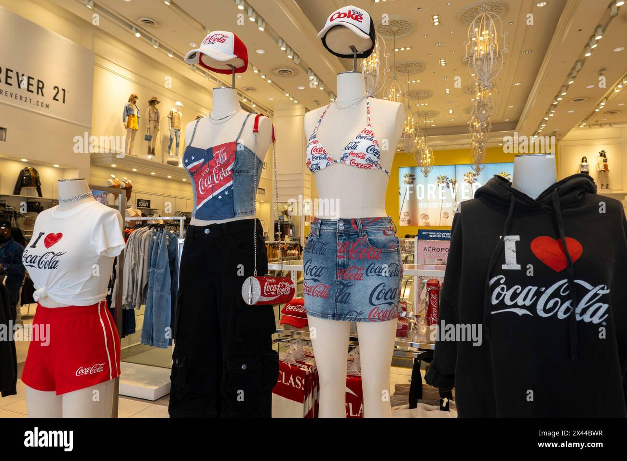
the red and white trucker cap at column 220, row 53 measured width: 0.6ft
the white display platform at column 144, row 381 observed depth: 11.1ft
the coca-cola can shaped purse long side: 0.6ft
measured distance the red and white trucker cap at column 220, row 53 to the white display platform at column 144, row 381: 7.7ft
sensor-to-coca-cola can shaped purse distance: 5.9ft
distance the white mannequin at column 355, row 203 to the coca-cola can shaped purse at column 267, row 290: 1.4ft
